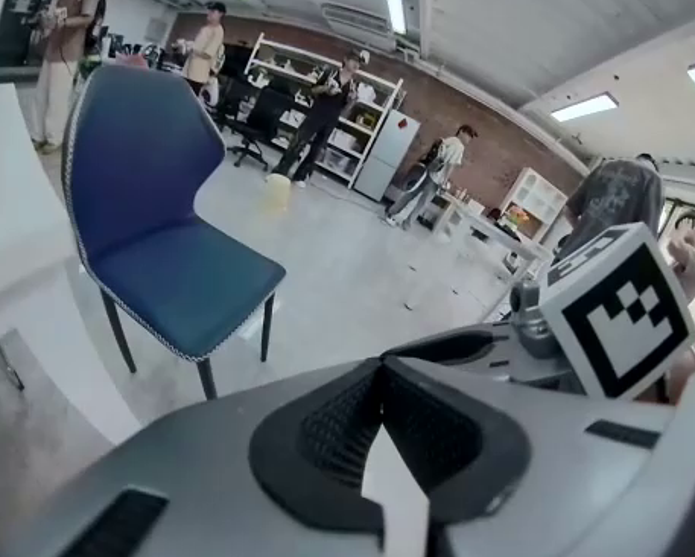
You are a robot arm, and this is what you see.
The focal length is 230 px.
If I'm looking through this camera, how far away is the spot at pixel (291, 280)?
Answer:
52.2in
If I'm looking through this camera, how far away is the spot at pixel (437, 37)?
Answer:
84.3in
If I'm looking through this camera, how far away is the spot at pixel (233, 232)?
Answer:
56.5in
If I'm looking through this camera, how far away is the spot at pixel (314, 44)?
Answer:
116.6in
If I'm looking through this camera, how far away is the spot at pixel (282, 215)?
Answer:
76.0in
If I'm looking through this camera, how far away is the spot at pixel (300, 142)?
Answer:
90.7in
